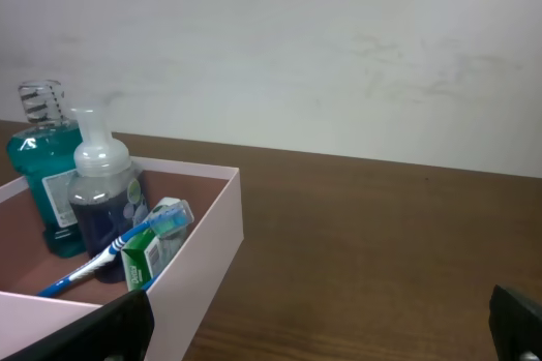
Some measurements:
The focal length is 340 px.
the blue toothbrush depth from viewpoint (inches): 12.0
